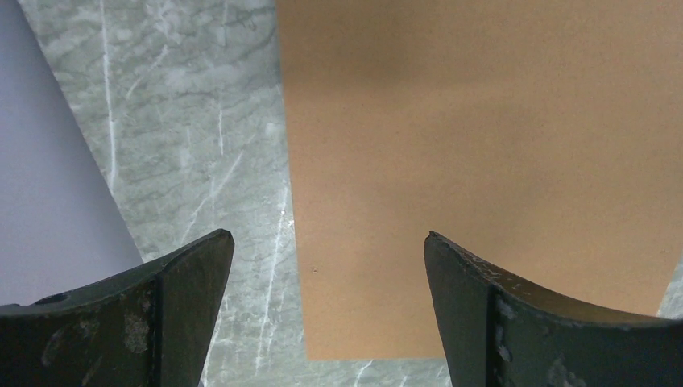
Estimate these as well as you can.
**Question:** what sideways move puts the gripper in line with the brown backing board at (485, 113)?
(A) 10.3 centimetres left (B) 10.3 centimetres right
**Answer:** B

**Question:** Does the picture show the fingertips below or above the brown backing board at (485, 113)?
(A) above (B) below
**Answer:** B

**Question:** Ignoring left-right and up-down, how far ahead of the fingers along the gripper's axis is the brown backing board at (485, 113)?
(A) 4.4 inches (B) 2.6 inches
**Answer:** A

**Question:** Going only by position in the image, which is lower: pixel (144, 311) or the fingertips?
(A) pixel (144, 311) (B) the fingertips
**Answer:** A

